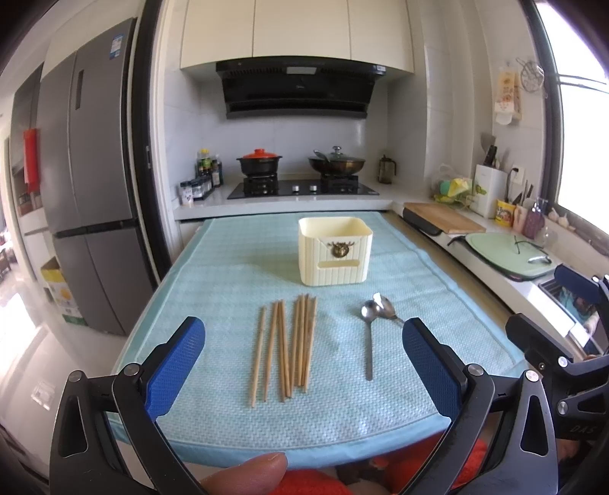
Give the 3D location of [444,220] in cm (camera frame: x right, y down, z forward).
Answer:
(51.4, -11.3, 73.5)

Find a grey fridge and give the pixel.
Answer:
[88, 190]

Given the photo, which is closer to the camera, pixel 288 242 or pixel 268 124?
pixel 288 242

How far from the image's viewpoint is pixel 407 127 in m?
1.149

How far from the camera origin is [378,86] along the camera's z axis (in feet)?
4.127

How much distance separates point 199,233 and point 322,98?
1.031m

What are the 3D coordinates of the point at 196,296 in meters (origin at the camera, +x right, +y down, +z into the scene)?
(-0.246, 0.103, 0.503)

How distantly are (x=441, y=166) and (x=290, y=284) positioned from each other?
1.057m

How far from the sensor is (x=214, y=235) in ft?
2.661

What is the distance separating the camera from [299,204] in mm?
1000

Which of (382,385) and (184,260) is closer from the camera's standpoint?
(382,385)

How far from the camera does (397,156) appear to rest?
1322mm

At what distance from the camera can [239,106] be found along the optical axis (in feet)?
3.851

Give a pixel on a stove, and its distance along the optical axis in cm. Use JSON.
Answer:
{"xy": [303, 187], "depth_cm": 121.6}

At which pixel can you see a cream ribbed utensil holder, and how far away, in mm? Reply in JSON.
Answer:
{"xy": [335, 251], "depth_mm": 502}

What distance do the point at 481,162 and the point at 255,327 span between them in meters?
1.273

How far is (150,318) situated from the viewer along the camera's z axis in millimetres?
421

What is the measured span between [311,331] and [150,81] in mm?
1066

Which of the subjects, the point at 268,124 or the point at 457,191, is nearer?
the point at 457,191

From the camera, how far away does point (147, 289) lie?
103.1cm

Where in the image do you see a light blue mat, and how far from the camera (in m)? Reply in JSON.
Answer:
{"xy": [228, 274], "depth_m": 0.588}
